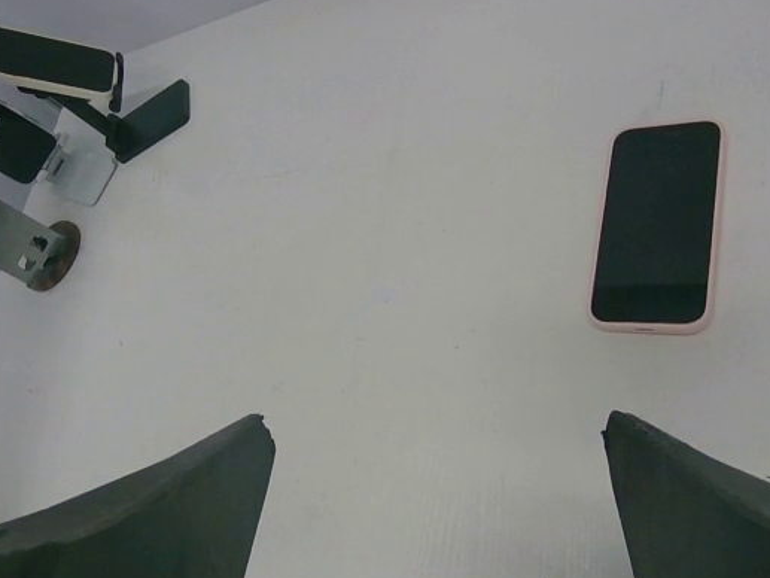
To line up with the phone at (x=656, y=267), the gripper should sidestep right.
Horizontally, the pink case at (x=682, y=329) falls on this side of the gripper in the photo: right
